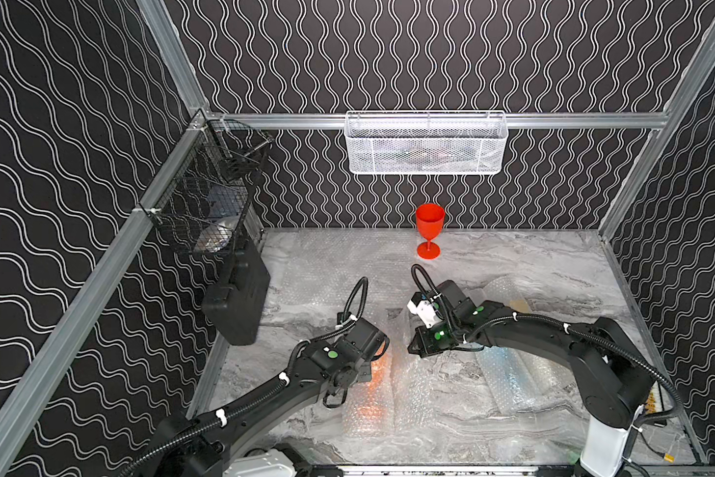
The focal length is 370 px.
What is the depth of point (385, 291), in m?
1.067
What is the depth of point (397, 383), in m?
0.874
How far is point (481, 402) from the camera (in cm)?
87.6
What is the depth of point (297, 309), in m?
1.049
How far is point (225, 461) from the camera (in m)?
0.430
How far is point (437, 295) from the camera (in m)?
0.733
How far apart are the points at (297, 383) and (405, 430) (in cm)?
36.7
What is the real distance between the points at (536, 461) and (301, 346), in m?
0.572
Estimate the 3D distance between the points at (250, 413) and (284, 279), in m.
0.653
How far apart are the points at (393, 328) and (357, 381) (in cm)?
24.2
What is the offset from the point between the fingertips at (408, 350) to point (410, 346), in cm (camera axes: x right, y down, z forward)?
0.6, -1.6, -1.7
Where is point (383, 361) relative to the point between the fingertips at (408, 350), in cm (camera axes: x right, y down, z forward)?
-5.9, 1.9, -2.5
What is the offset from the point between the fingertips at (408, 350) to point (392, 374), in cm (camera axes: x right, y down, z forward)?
-3.9, 5.4, -0.6
